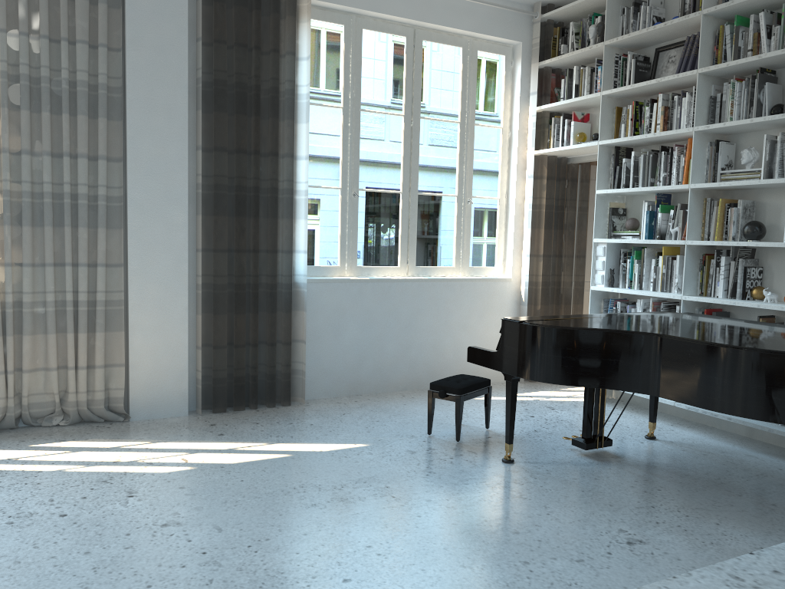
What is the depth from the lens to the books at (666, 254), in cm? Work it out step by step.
Opposite edges: (671, 246), (668, 291)
Actual span across the line of sight ≈ 32.2 cm
Span in the image = √((671 - 668)² + (291 - 246)²) = 45 px
Focal length ≈ 680 px
Depth = focal length × actual span / span in the image = 680 × 32.2 / 45 = 486.6 cm
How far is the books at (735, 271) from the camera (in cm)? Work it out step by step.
Opposite edges: (739, 247), (736, 298)
Actual span across the line of sight ≈ 32.7 cm
Span in the image = √((739 - 736)² + (298 - 247)²) = 51 px
Depth = focal length × actual span / span in the image = 680 × 32.7 / 51 = 436.0 cm
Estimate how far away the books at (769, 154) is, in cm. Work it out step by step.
Opposite edges: (771, 134), (767, 178)
Actual span across the line of sight ≈ 27.2 cm
Span in the image = √((771 - 767)² + (178 - 134)²) = 44 px
Depth = focal length × actual span / span in the image = 680 × 27.2 / 44 = 420.4 cm
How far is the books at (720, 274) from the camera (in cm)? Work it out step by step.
Opposite edges: (722, 249), (717, 298)
Actual span across the line of sight ≈ 32.0 cm
Span in the image = √((722 - 717)² + (298 - 249)²) = 49 px
Depth = focal length × actual span / span in the image = 680 × 32.0 / 49 = 444.1 cm
